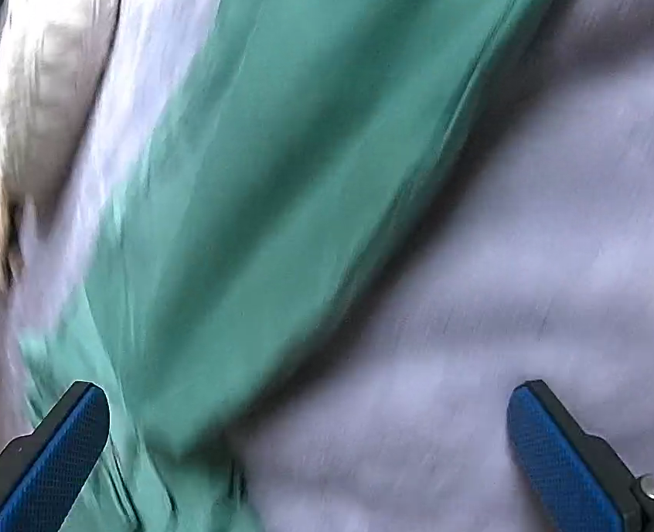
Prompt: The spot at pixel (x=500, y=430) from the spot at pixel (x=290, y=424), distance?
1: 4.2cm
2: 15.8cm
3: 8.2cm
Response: 3

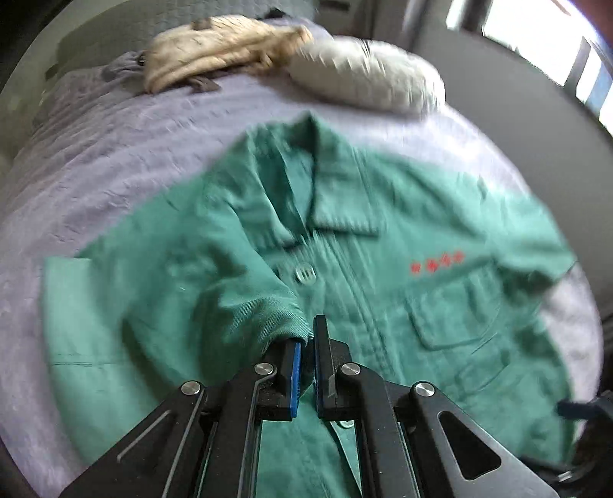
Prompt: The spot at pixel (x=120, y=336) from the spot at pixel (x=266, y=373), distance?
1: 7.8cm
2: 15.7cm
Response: 2

